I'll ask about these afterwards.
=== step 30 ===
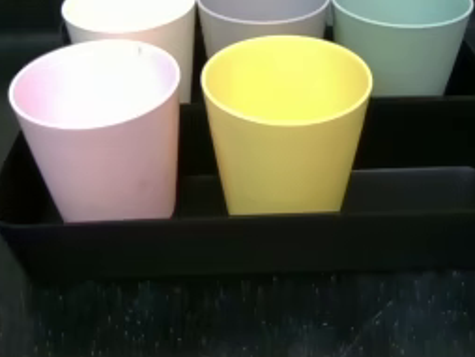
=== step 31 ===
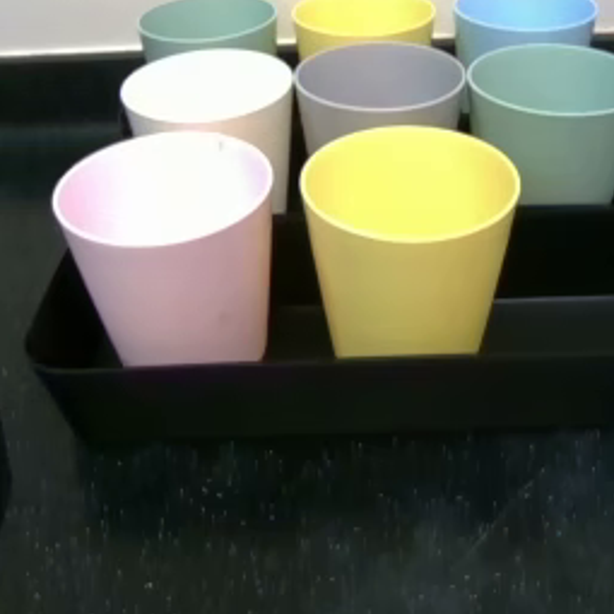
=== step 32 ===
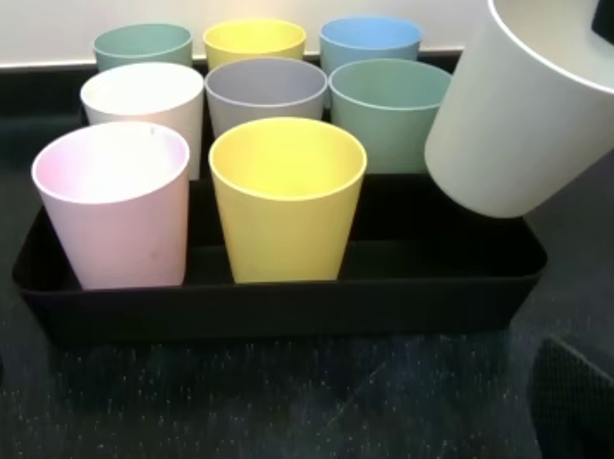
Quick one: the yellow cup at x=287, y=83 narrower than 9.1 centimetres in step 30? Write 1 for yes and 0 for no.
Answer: 1
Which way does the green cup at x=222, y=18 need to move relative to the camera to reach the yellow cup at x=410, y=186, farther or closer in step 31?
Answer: closer
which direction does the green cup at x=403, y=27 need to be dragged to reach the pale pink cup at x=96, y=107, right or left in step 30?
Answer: left
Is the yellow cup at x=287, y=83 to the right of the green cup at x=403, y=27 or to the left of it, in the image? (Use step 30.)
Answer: left
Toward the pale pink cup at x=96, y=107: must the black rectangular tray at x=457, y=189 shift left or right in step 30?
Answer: left
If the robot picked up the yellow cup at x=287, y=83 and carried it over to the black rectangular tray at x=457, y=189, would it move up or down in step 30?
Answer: down
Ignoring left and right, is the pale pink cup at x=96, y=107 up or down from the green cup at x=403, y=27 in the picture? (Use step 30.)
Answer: down
